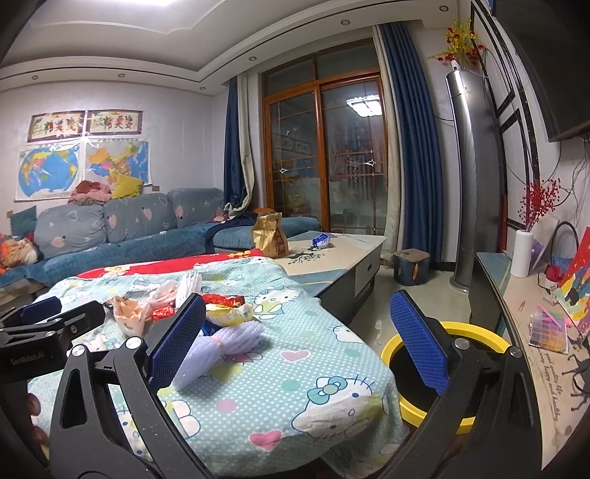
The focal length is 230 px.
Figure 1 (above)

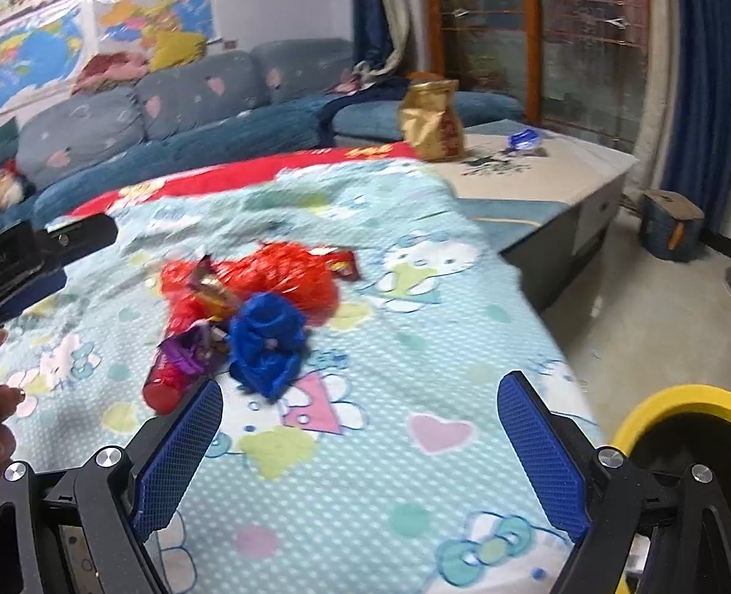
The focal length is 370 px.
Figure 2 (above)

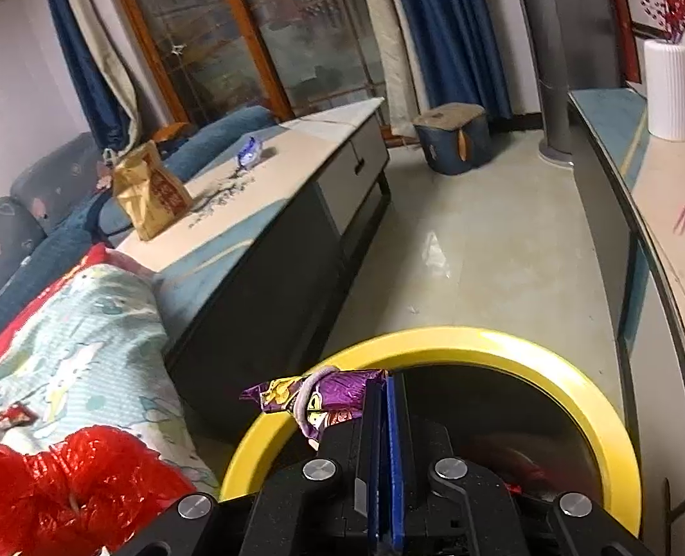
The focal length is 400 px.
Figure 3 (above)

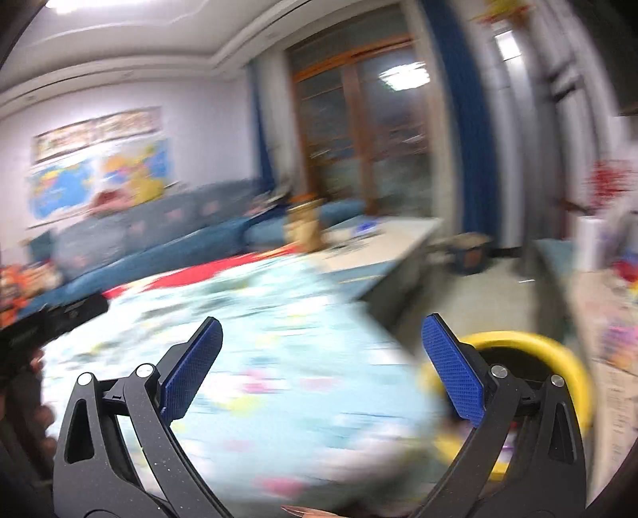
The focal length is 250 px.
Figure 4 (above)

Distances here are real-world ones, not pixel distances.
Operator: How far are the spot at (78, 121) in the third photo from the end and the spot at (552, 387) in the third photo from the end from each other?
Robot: 2.73 metres
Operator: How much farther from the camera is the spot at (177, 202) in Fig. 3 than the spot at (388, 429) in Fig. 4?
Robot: 0.90 metres
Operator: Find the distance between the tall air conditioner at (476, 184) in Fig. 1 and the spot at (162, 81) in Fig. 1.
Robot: 3.92 metres
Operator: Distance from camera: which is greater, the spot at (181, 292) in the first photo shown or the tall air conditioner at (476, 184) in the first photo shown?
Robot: the tall air conditioner at (476, 184) in the first photo shown
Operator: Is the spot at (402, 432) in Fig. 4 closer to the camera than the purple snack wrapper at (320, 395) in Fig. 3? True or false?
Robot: false
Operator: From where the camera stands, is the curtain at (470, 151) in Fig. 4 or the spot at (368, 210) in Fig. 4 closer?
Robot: the curtain at (470, 151) in Fig. 4
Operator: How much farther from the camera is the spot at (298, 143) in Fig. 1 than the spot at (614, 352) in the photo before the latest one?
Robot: 1.99 metres
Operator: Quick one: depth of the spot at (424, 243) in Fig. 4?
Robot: 1.36 metres
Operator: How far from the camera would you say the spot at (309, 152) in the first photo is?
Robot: 2.65 metres
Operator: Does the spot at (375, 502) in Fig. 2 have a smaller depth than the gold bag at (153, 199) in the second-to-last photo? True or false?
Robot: true
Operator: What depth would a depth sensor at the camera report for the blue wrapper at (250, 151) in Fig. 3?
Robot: 1.20 metres
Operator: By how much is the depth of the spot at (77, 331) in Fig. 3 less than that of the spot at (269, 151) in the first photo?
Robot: 2.55 metres
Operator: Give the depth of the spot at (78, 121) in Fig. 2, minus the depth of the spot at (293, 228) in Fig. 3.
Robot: 0.75 metres
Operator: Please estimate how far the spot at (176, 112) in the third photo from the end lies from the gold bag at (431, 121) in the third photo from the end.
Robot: 1.98 metres
